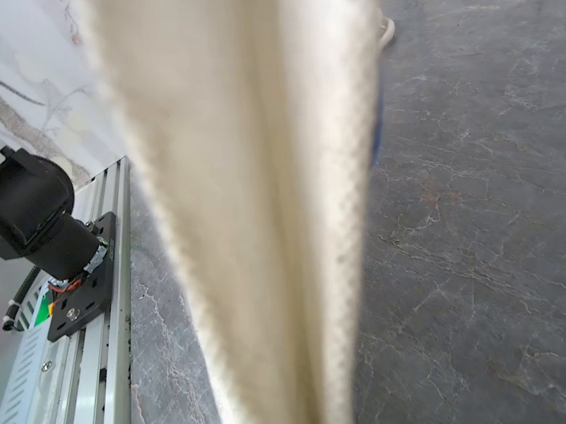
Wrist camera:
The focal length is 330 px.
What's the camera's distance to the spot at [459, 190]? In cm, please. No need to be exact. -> roughly 26 centimetres
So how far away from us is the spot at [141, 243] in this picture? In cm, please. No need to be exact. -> roughly 45 centimetres
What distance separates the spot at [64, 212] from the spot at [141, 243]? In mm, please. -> roughly 91 millimetres
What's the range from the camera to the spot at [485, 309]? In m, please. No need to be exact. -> roughly 0.19 metres
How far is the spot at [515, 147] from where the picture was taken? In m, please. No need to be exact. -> roughly 0.26 metres
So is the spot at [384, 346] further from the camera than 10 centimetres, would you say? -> yes
